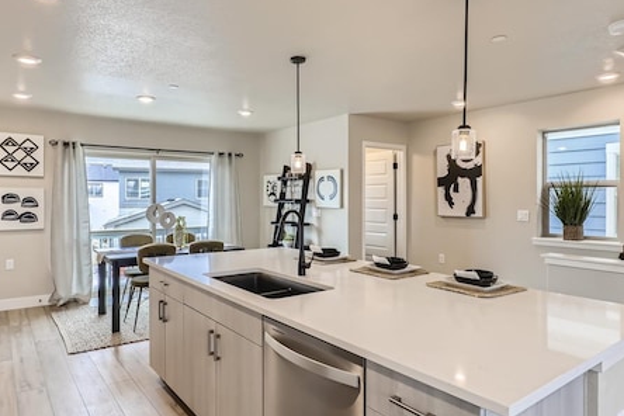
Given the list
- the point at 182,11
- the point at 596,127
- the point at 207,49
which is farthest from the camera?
the point at 596,127

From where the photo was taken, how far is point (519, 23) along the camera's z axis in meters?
2.55

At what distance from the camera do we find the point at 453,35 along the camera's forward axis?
274 centimetres

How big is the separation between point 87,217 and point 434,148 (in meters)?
4.63

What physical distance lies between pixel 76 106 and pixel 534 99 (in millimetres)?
5097

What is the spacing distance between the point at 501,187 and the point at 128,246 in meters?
4.51

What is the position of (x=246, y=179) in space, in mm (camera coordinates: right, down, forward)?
(-1094, -482, 6831)

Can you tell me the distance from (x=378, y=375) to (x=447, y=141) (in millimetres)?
4668

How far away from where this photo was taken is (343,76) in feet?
11.9

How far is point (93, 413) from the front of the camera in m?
2.57

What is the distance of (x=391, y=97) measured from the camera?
4.45m

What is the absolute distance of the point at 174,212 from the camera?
246 inches

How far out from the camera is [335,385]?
1.44 metres

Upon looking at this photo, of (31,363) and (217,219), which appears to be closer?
(31,363)

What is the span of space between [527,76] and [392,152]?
2.51 metres

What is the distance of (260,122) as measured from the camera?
584 cm

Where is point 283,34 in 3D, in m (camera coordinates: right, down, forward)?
(-0.19, -1.12, 2.66)

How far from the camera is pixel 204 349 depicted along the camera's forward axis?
2.28 meters

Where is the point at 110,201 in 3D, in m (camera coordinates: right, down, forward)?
(-2.81, -0.09, 5.64)

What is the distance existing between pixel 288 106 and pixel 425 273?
2.89m

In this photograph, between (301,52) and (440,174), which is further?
(440,174)

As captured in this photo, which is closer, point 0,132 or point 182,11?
point 182,11

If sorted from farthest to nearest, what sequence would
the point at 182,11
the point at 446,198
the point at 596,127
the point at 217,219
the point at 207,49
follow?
the point at 217,219 > the point at 446,198 > the point at 596,127 > the point at 207,49 > the point at 182,11
